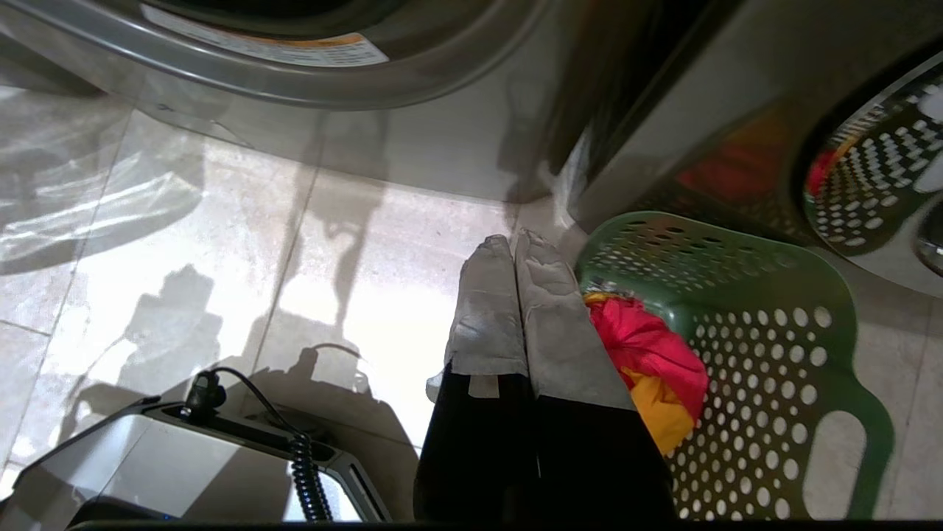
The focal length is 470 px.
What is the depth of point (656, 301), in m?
0.703
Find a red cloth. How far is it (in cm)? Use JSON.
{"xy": [647, 347], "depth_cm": 60.2}
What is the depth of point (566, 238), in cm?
74.2
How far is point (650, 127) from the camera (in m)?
0.365
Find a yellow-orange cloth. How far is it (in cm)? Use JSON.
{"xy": [662, 416], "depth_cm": 60.0}
